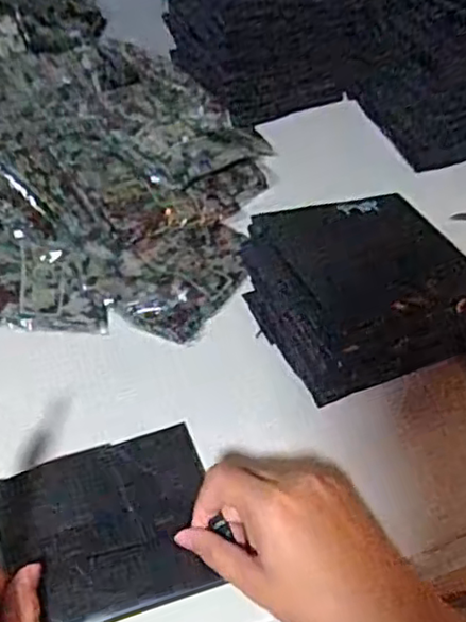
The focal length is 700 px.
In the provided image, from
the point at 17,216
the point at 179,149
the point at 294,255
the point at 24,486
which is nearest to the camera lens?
the point at 24,486

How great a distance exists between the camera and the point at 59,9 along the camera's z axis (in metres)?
0.721

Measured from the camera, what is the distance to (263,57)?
729mm

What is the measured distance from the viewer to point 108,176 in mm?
607

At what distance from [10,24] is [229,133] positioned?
0.226m

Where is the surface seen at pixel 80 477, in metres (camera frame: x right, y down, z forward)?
(-0.104, 0.113, 0.462)

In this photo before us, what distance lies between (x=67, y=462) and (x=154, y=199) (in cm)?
24.1

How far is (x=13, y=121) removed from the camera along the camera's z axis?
0.613 meters

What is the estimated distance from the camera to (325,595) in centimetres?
36.6

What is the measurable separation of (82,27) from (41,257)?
0.894 feet

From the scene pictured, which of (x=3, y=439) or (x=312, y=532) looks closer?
(x=312, y=532)

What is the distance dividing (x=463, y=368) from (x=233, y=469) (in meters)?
0.272

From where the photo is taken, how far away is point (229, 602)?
398 mm

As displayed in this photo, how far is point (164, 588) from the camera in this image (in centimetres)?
40.4

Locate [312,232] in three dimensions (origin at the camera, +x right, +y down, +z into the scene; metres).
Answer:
(0.058, -0.054, 0.527)

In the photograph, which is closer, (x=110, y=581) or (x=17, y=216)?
(x=110, y=581)

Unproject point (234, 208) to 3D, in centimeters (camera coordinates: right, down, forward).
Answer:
(0.1, -8.5, 63.9)

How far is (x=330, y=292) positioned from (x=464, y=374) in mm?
171

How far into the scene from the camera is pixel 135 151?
62.4 centimetres

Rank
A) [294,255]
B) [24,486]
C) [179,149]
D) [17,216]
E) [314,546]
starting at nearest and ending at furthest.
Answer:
[314,546] < [24,486] < [294,255] < [17,216] < [179,149]

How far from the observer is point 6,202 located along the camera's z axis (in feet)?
1.892

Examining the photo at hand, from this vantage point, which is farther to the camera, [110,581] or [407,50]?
[407,50]

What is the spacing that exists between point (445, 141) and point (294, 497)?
42.0cm
